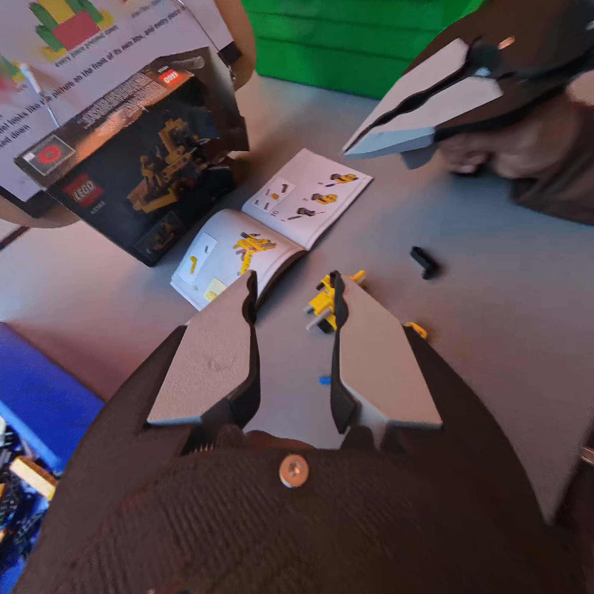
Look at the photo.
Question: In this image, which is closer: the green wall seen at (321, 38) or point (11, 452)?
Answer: point (11, 452)

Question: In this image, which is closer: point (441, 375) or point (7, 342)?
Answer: point (441, 375)

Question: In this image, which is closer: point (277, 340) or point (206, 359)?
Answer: point (206, 359)

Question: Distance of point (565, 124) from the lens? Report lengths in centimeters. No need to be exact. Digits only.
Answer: 19

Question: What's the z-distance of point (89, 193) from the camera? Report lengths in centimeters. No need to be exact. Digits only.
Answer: 19

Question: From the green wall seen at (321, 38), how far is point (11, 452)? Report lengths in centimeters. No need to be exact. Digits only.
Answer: 54

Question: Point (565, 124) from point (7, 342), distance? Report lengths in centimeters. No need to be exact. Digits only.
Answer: 49

